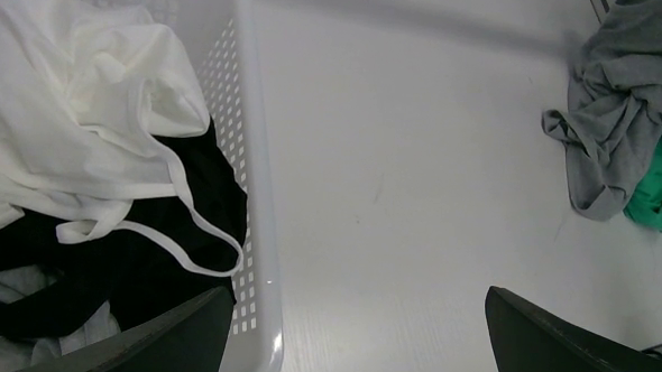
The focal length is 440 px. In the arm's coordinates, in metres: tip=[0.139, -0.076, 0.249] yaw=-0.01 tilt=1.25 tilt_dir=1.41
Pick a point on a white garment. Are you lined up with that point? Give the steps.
White garment: pixel (98, 80)
Where the gripper would land if lowered straight down: (261, 339)
Offset right in the image ≈ -0.109 m
Offset up in the image ≈ 0.132 m
Image right, in the arm's axes = (cos(yaw), sin(yaw)) = (cos(-0.01), sin(-0.01)) = (1.000, -0.010)
Image up, in the arm's axes = (-sin(yaw), cos(yaw)) = (0.010, 1.000)
Move = offset right × image right + offset up × image up = -0.109 × (1.000, -0.010) + 0.132 × (0.010, 1.000) = (-0.108, 0.133) m
New position = tip + move = (0.139, -0.076) + (-0.108, 0.133) = (0.031, 0.057) m
Distance to move = √((-0.108)² + 0.133²) = 0.171 m
Lined up (within 0.02 m)? 0.171 ≥ 0.02, so no
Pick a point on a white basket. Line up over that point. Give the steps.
White basket: pixel (203, 1)
Where the gripper would land if lowered straight down: (261, 339)
Offset right in the image ≈ -0.064 m
Offset up in the image ≈ 0.273 m
Image right, in the arm's axes = (cos(yaw), sin(yaw)) = (cos(-0.01), sin(-0.01)) = (1.000, -0.010)
Image up, in the arm's axes = (-sin(yaw), cos(yaw)) = (0.010, 1.000)
Move = offset right × image right + offset up × image up = -0.064 × (1.000, -0.010) + 0.273 × (0.010, 1.000) = (-0.061, 0.274) m
New position = tip + move = (0.139, -0.076) + (-0.061, 0.274) = (0.078, 0.198) m
Distance to move = √((-0.061)² + 0.274²) = 0.281 m
Lined up before moving (within 0.02 m)? 0.281 ≥ 0.02, so no
